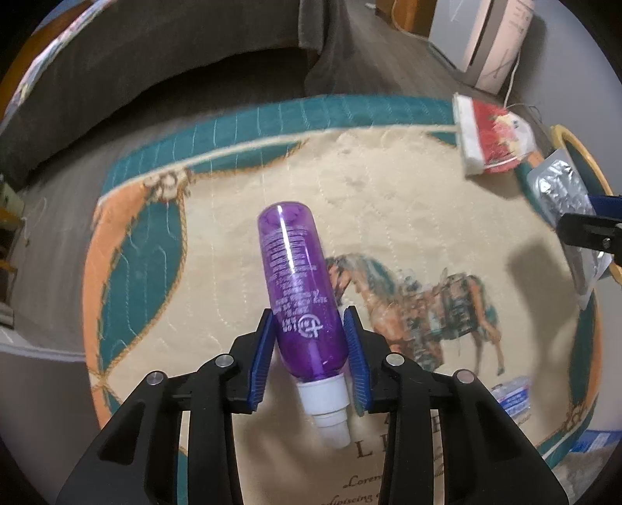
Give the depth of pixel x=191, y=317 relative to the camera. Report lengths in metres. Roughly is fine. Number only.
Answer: 0.13
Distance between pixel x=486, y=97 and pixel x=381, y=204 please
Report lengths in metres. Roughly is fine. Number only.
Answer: 0.99
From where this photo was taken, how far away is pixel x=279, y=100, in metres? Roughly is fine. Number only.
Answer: 0.54
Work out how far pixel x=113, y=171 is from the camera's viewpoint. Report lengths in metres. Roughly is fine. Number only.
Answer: 0.17
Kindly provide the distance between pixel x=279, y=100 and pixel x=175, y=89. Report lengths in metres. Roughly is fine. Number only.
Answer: 0.45
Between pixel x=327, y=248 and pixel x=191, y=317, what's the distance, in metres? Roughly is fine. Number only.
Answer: 0.10
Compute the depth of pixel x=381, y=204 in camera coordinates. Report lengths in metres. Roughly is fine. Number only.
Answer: 0.15
